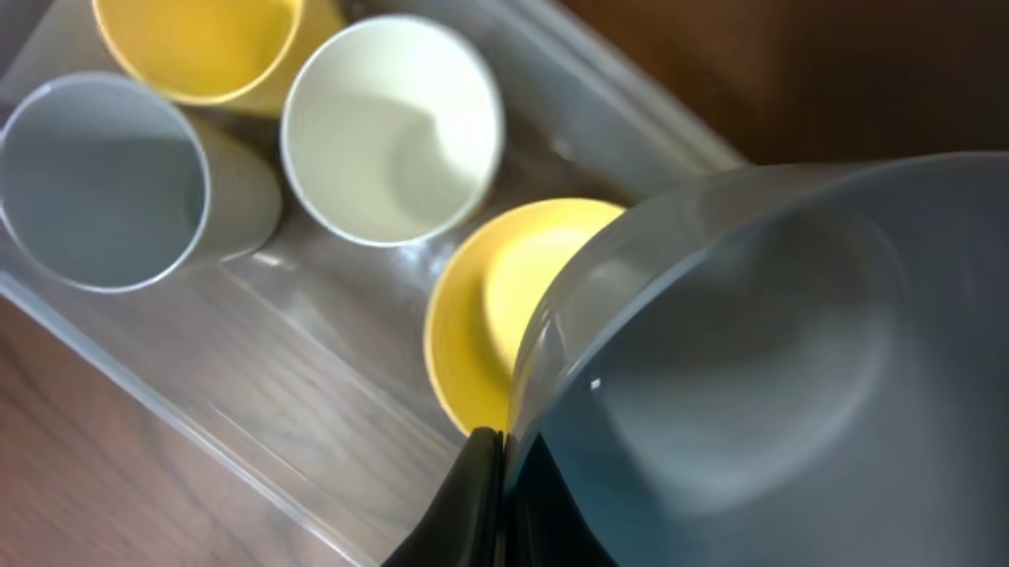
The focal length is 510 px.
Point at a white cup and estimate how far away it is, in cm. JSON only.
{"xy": [394, 123], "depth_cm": 25.2}
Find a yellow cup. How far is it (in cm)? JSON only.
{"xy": [218, 52], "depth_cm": 21.4}
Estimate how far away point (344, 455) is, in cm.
27.5
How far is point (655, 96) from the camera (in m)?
0.255
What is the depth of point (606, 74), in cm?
25.4
